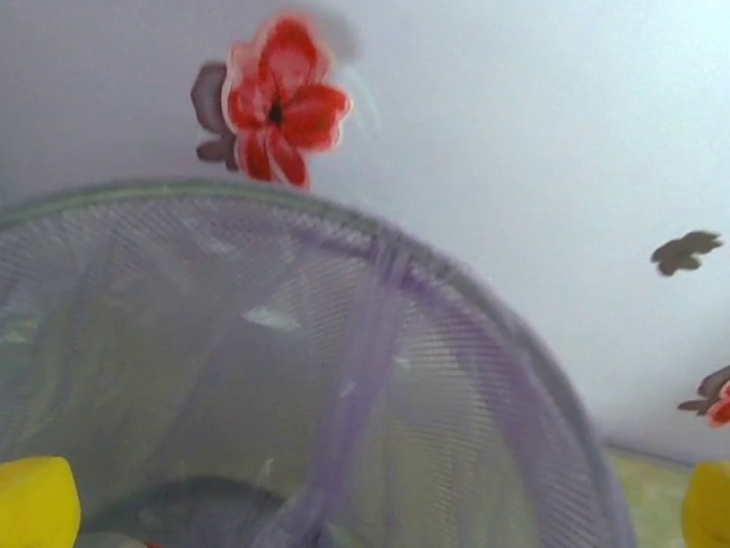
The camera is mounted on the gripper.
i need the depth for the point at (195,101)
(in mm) 349 mm.
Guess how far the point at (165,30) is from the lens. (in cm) 31.9 cm.
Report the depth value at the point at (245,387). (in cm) 32.4 cm.
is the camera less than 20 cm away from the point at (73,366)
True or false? False.
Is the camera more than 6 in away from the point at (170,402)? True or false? True.
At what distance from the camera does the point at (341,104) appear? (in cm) 33.8 cm.
